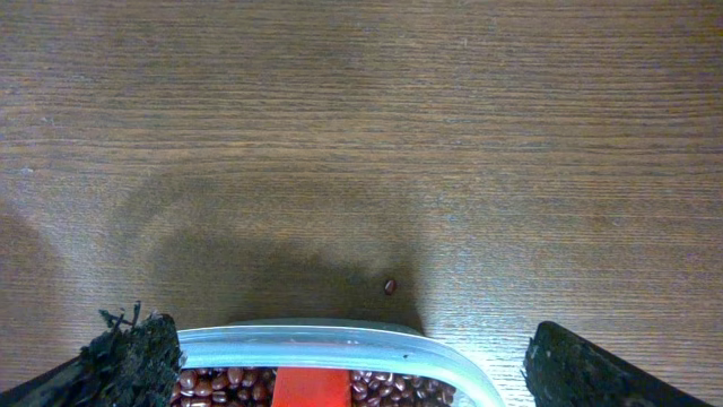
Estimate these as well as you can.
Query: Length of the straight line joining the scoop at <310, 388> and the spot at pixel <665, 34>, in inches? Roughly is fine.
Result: 10
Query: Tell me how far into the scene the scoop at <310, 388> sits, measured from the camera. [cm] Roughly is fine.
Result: 15
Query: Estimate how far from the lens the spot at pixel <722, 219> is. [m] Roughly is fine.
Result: 0.20
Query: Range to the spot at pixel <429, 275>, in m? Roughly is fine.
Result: 0.20
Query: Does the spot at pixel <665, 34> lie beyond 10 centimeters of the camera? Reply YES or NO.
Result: YES.
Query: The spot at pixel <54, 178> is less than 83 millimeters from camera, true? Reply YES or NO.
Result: NO.
